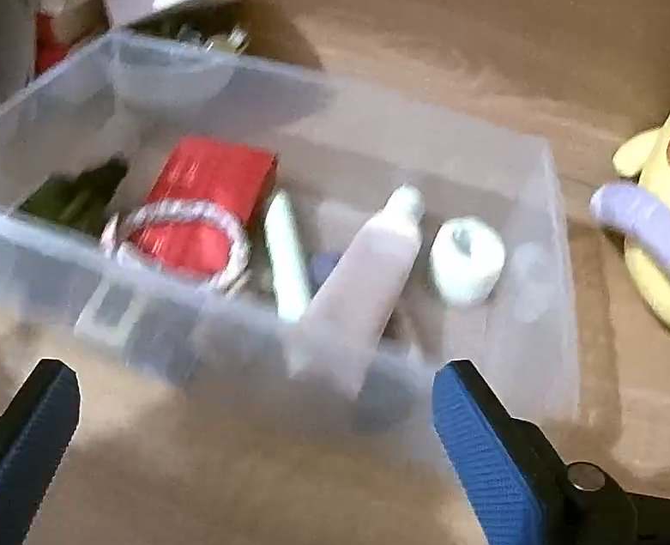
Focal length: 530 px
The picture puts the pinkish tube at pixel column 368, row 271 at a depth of 229 mm.
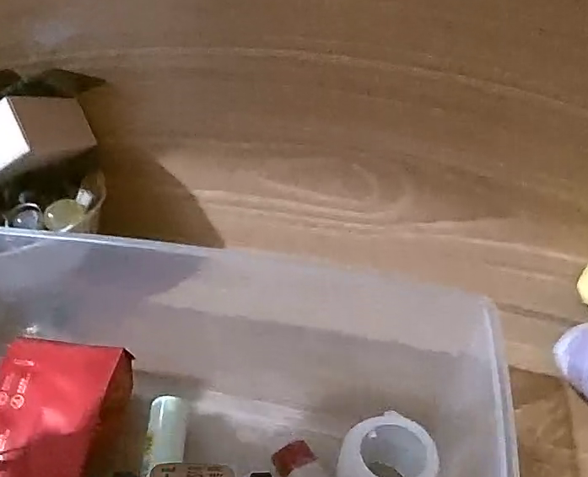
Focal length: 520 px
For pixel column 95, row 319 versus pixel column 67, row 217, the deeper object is pixel column 67, row 217.
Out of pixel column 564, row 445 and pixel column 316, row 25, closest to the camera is pixel column 564, row 445.
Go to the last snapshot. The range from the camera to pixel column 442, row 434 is 190 mm.
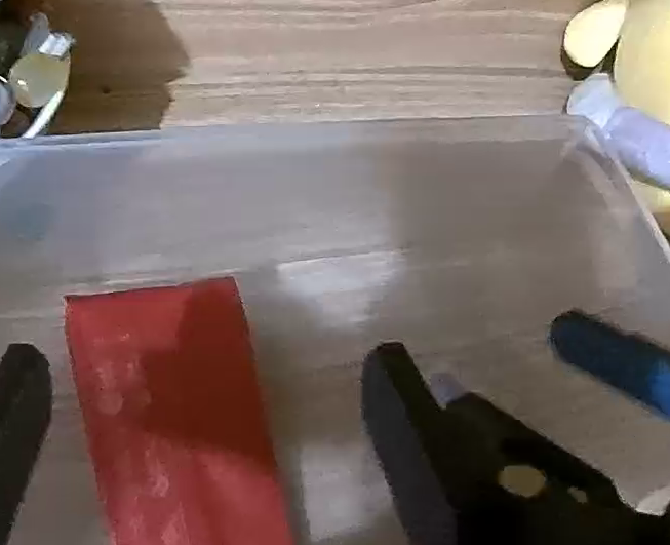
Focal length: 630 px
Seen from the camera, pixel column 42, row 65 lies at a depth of 188 mm.
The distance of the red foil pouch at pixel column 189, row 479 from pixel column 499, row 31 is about 297 mm.
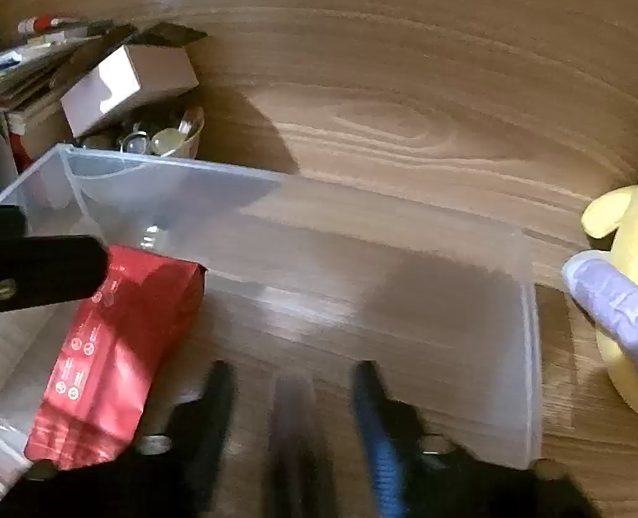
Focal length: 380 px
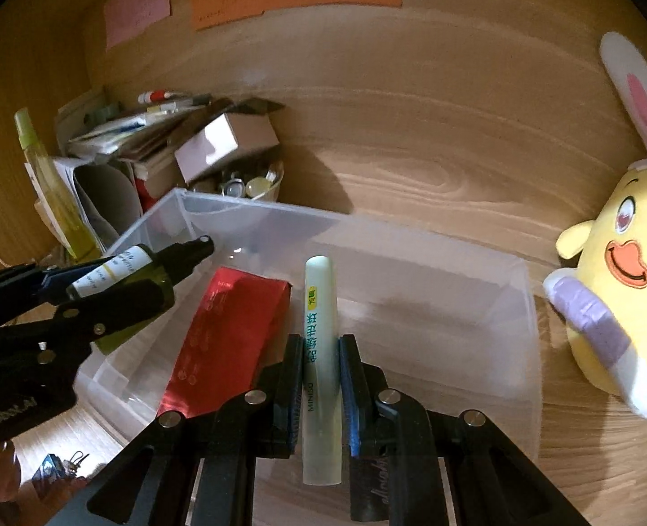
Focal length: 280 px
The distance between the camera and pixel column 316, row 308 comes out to 120 mm.
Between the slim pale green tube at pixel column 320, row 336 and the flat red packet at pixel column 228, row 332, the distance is 78 mm.
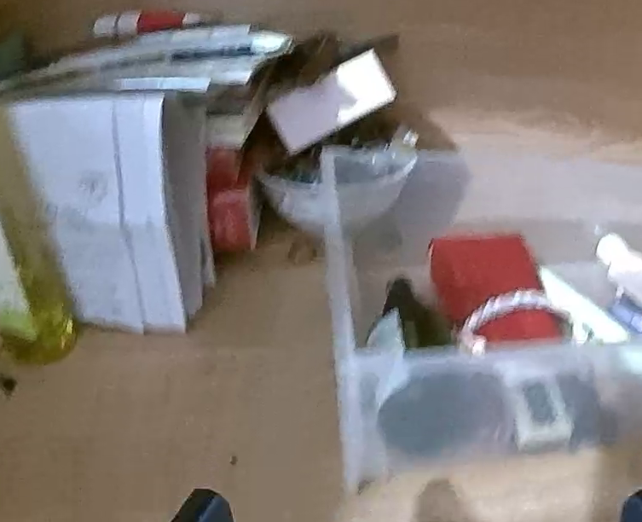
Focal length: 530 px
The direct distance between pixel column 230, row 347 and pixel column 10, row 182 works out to 146 mm.
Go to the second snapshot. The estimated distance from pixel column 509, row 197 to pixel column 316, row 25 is 131 mm.
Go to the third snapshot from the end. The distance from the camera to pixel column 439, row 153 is 243 mm.
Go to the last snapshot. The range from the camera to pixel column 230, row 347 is 271 mm.
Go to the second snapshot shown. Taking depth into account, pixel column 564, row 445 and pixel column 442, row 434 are 79 mm apart.
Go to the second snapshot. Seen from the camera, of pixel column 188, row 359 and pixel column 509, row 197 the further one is pixel column 509, row 197.
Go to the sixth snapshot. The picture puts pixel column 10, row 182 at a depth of 226 mm.
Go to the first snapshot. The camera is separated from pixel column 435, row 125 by 260 mm.
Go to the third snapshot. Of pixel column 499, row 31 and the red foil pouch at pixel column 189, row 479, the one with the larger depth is pixel column 499, row 31.
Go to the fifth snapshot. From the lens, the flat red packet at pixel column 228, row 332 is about 162 mm away.
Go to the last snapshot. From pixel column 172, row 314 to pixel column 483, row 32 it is 281 mm.
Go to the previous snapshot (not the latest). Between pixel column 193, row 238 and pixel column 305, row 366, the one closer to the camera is pixel column 305, row 366.
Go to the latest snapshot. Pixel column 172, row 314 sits 275 mm from the camera.
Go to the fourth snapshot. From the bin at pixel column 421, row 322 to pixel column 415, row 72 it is 149 mm.
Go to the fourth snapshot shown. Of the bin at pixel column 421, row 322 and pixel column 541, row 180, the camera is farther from pixel column 541, row 180.
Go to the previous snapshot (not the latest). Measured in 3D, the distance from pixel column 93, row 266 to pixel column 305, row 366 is 124 mm.
